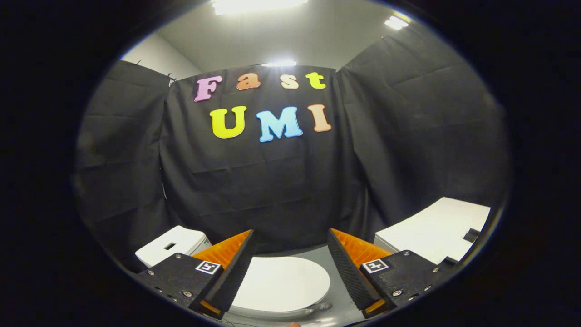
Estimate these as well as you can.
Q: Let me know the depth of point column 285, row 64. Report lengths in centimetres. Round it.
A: 126 centimetres.
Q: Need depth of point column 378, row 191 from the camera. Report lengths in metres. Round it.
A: 0.93 metres.
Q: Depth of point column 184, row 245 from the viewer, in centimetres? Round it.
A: 38 centimetres.
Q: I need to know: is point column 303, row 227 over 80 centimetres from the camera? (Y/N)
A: Y.
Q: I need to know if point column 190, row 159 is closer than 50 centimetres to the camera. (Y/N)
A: N.
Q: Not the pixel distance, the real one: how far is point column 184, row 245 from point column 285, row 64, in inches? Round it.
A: 76 inches.
